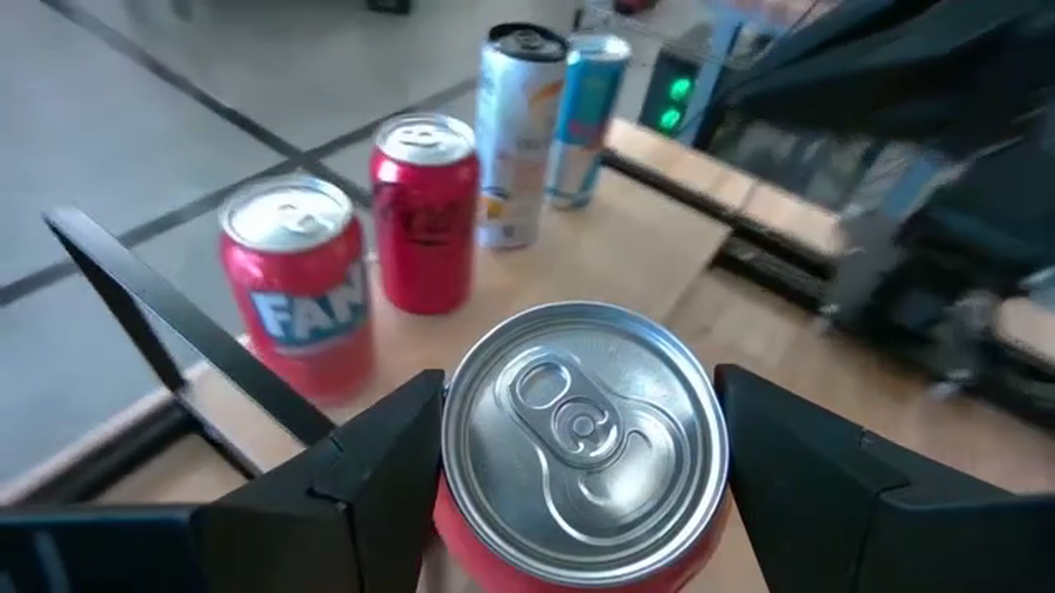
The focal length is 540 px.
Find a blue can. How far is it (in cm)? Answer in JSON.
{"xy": [584, 99], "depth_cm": 39.0}
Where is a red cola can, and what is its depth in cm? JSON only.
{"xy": [426, 208], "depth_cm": 29.8}
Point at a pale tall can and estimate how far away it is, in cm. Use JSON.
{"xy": [518, 135], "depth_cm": 34.6}
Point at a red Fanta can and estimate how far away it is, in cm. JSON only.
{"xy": [300, 284], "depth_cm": 23.4}
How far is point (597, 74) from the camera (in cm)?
37.7
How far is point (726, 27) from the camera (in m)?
1.42
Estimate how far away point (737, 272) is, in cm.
51.2
